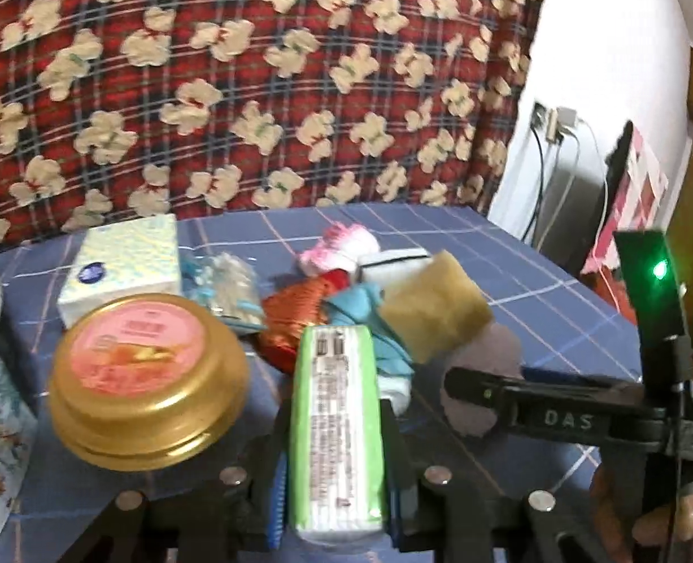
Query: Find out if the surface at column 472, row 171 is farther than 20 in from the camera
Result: yes
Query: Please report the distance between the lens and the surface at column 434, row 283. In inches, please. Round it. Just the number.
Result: 8
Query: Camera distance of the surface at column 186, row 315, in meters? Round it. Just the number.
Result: 0.18
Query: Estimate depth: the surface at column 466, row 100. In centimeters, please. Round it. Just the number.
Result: 56
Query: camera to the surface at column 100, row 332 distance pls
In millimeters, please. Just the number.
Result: 153
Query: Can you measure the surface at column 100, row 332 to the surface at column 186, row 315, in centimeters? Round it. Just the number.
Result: 5
